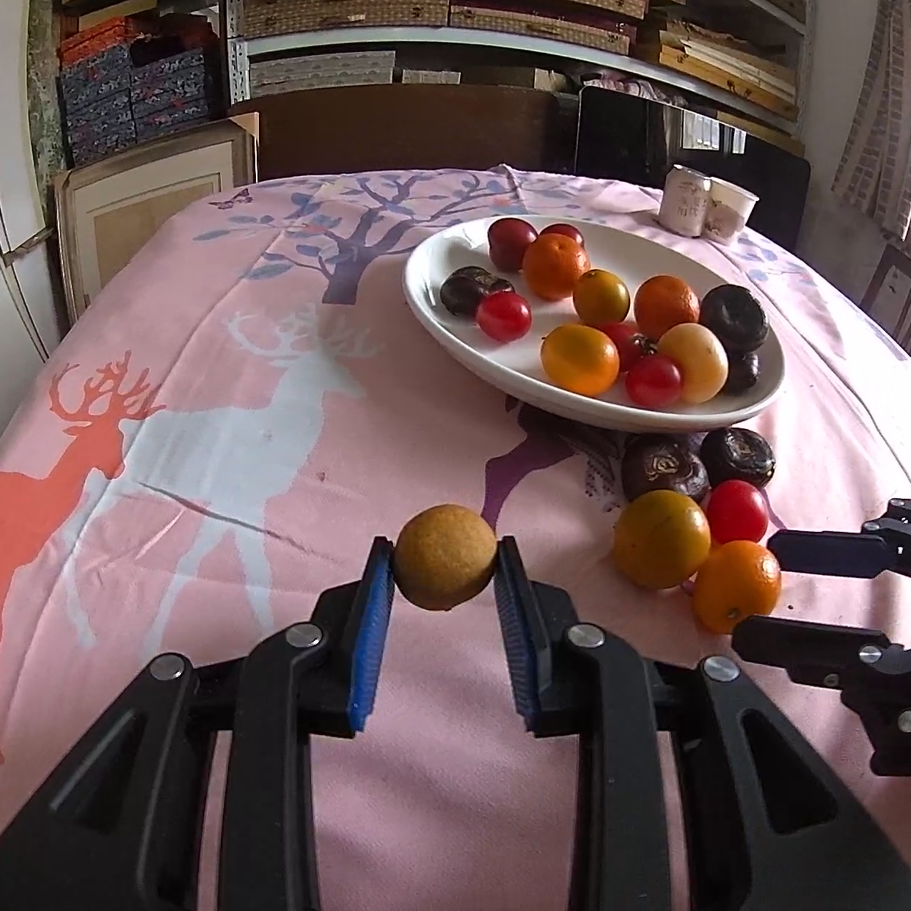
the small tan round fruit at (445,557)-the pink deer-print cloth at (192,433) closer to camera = the small tan round fruit
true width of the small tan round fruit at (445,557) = 2.6 centimeters
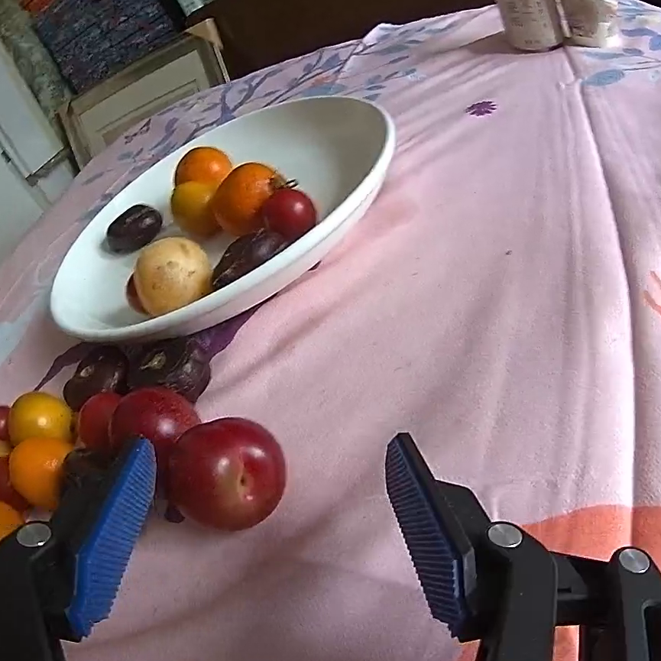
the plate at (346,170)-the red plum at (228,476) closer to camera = the red plum
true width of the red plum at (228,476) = 4.1 centimeters
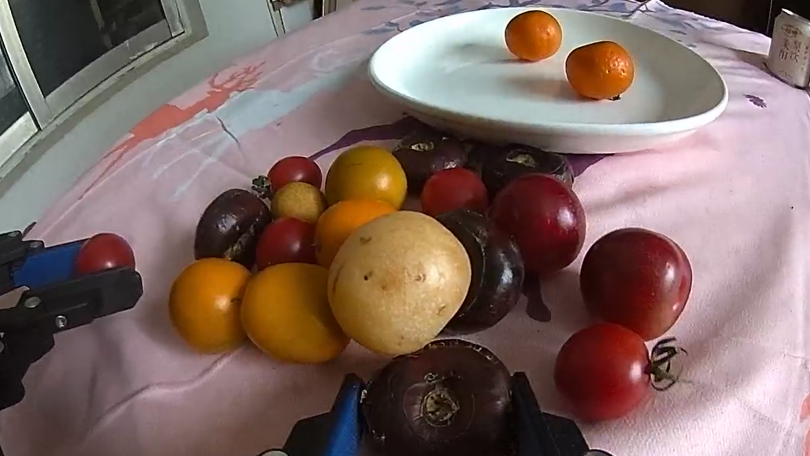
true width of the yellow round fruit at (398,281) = 3.7 centimeters
